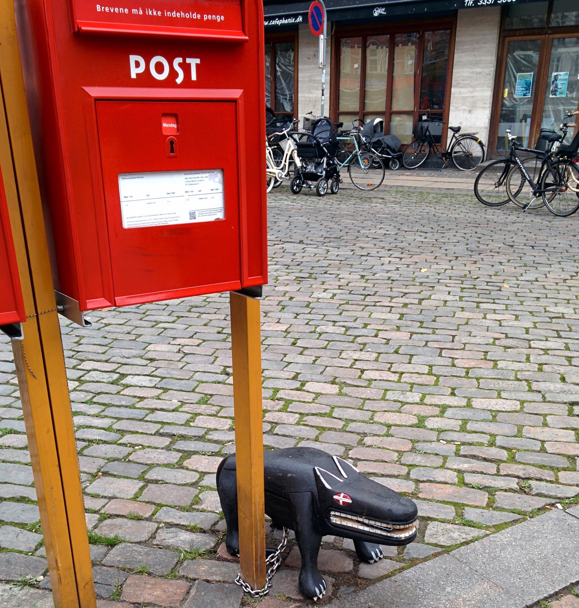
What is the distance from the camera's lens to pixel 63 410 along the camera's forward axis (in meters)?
1.87

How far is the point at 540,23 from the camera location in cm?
1509

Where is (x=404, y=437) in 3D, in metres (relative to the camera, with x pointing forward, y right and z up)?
(3.48, 0.64, -0.74)

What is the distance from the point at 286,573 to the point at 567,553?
1142mm

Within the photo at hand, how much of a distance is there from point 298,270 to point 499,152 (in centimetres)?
1115

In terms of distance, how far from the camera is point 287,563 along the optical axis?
2.52 m

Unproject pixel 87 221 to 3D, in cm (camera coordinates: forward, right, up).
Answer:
(171, -55, 22)

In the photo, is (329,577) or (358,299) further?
(358,299)

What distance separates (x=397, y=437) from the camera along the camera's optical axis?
348cm

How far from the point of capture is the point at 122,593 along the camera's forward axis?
2340 mm

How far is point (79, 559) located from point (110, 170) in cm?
123

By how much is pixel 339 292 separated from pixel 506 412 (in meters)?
2.69

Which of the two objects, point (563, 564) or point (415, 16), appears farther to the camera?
point (415, 16)

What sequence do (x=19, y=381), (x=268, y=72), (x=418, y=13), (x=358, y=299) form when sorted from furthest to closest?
(x=268, y=72) > (x=418, y=13) > (x=358, y=299) > (x=19, y=381)

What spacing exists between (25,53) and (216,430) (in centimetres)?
239

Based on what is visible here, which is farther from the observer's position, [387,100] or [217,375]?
[387,100]

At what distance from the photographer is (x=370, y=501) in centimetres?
224

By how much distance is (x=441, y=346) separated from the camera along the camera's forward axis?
4.82m

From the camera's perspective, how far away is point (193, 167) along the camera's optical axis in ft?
6.03

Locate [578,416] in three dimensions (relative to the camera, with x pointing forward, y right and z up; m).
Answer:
(3.71, 1.71, -0.67)

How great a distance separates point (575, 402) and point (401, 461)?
138 cm

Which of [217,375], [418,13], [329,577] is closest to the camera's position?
[329,577]

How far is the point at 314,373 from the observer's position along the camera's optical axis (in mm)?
4324
